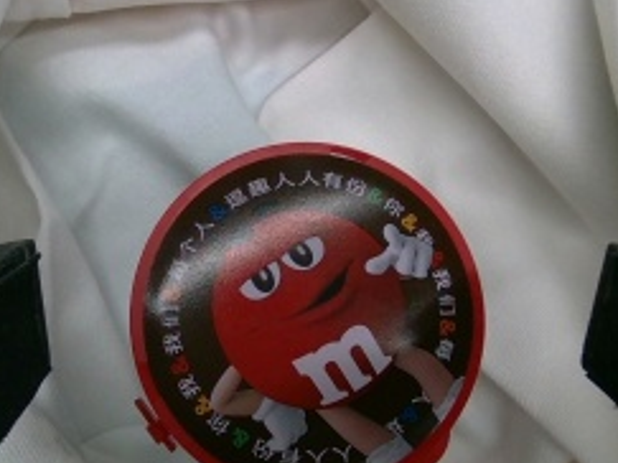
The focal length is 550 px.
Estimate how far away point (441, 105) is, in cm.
17.7
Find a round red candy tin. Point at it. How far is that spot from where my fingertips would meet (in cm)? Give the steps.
Where the fingertips would meet: pixel (327, 291), depth ≈ 11.2 cm
Round red candy tin: pixel (309, 296), depth ≈ 9.6 cm
Ahead = object depth − fingertip depth = 9.6 − 11.2 = -1.6 cm
Right of the fingertips ≈ -0.5 cm
Down from the fingertips ≈ 0.0 cm
Distance = √(ahead² + right² + down²) = √((-1.6)² + (-0.5)² + 0.0²) = 1.7 cm
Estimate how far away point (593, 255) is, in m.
0.171
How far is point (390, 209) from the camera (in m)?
0.100
